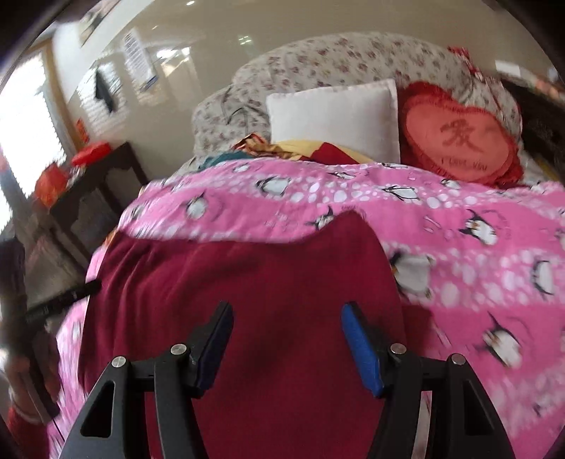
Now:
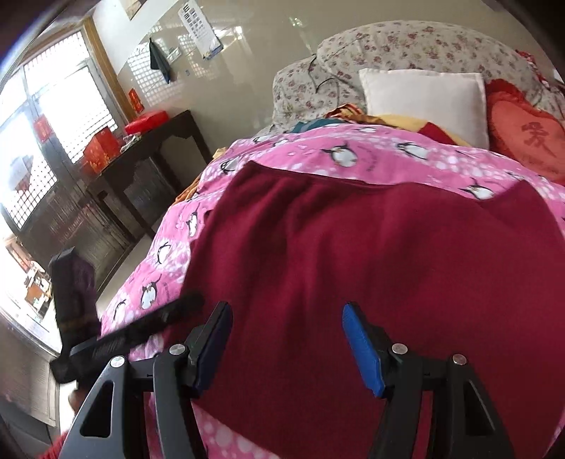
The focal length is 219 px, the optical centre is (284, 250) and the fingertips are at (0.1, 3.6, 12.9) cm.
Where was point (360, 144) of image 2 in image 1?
[214, 192]
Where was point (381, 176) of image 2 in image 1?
[222, 224]
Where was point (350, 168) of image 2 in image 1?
[196, 220]
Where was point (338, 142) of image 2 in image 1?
[197, 193]
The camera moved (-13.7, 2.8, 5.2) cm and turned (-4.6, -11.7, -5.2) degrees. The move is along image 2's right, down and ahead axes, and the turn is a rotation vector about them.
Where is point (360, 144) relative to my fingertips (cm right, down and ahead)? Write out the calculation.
Same point in image 1: (214, 192)
Lens distortion: too large to triangulate
Estimated depth ~ 26.8 cm
Right of the camera ~ 10.7 cm
Down from the camera ~ -14.9 cm
From the fingertips = (right, down, depth) - fingertips = (10.7, -14.9, 26.8) - (0.1, 3.6, 12.9) = (10.6, -18.5, 13.9) cm
Between the fingers? no
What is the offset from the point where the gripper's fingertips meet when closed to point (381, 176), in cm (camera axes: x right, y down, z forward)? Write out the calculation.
Same point in image 1: (222, 224)
Lens distortion: too large to triangulate
Estimated depth ~ 23.4 cm
Right of the camera ~ 11.8 cm
Down from the camera ~ -9.0 cm
From the fingertips = (right, down, depth) - fingertips = (11.8, -9.0, 23.4) - (0.1, 3.6, 12.9) = (11.7, -12.6, 10.5) cm
Between the fingers? no
